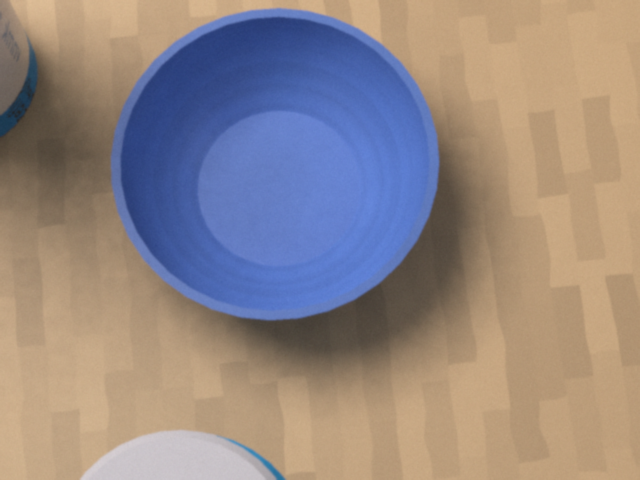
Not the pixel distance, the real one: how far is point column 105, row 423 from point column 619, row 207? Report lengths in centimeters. 18cm
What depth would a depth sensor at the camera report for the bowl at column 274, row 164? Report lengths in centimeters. 53cm
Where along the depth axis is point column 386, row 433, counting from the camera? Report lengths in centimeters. 51cm
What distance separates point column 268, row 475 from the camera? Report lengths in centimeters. 37cm
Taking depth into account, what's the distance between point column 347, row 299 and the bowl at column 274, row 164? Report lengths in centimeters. 6cm
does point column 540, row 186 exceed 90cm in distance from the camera Nope
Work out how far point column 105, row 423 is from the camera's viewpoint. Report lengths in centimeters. 52cm
